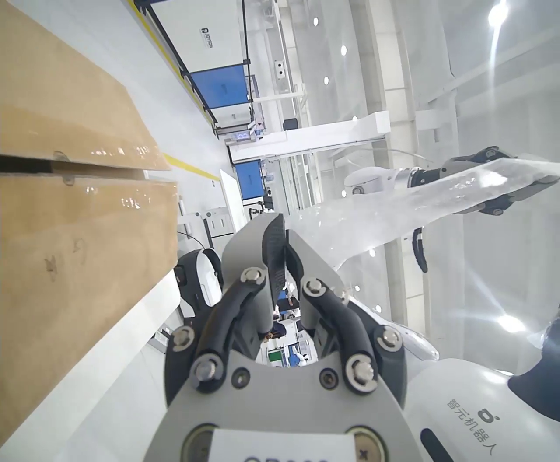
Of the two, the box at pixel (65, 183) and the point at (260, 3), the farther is the point at (260, 3).
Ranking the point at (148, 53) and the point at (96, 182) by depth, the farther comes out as the point at (148, 53).
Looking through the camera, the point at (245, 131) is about 5.253 m away.
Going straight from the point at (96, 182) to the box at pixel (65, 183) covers 0.026 m.
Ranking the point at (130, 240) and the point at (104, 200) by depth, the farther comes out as the point at (130, 240).
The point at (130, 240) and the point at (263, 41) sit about 6.761 m from each other.
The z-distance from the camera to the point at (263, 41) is 4.983 m.
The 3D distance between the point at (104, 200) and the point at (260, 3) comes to 6.812 m.
